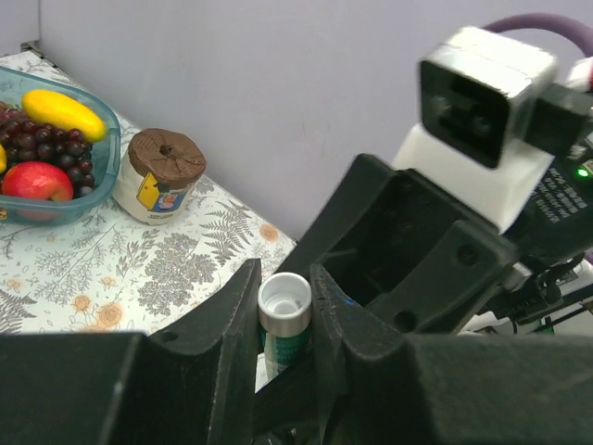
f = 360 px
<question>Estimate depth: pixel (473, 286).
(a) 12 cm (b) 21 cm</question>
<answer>a</answer>
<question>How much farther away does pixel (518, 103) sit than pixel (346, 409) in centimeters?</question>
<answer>5 cm.</answer>
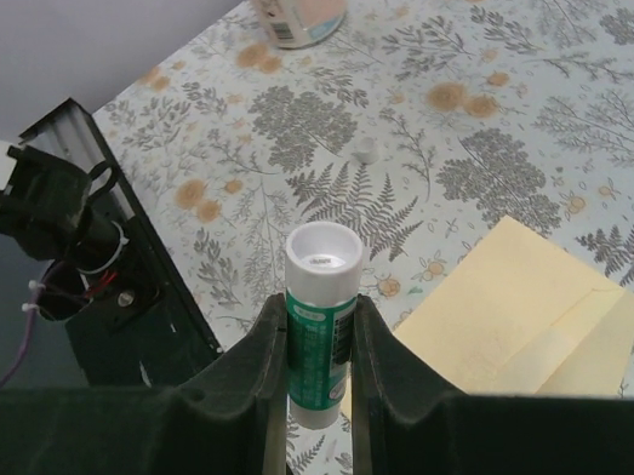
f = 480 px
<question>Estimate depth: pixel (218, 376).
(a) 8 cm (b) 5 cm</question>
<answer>a</answer>
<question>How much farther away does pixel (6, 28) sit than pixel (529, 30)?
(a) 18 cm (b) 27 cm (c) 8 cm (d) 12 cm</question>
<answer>d</answer>
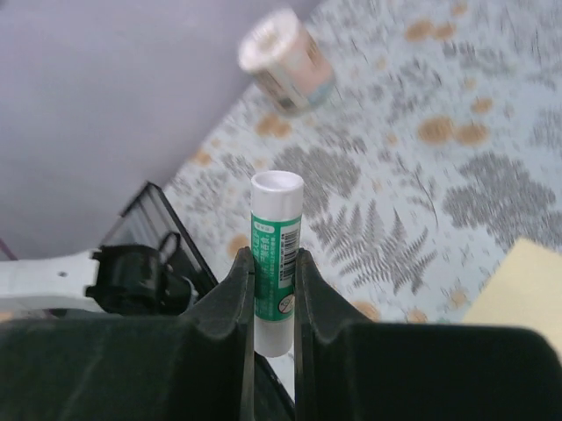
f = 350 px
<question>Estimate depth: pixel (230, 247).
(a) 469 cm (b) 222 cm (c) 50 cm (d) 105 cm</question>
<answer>c</answer>
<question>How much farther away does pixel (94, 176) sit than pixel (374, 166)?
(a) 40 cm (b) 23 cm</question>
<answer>b</answer>
